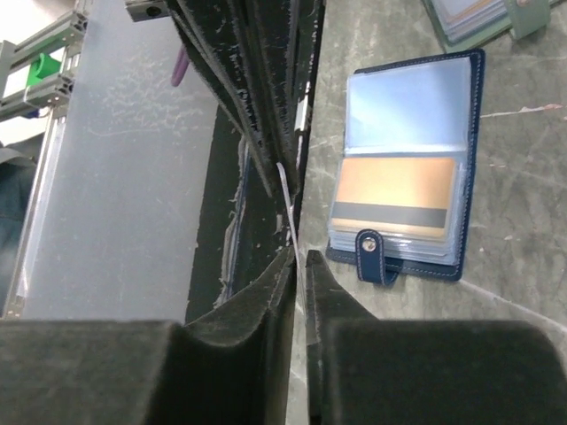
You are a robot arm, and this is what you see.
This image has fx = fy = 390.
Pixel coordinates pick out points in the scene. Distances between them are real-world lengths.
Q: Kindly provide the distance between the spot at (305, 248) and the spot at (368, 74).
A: Approximately 0.147 meters.
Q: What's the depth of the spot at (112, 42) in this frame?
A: That's 0.625 meters.
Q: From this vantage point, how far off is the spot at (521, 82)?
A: Maybe 0.241 meters.
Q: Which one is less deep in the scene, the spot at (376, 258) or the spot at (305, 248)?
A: the spot at (376, 258)
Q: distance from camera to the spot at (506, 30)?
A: Somewhere near 0.253 meters.
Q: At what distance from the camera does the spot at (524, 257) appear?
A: About 0.221 meters from the camera.
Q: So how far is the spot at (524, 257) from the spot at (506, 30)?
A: ~0.158 meters
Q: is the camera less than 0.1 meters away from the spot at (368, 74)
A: no
